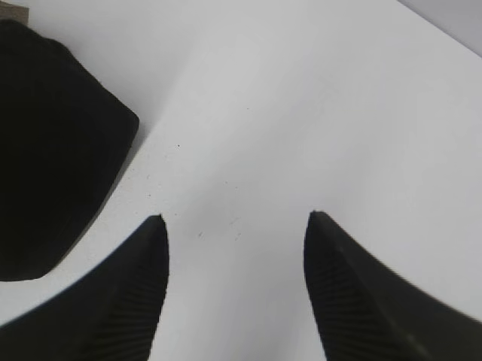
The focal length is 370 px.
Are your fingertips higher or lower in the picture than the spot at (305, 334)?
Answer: higher
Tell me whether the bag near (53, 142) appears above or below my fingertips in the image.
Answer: above
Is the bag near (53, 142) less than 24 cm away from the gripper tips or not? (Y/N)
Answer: Y
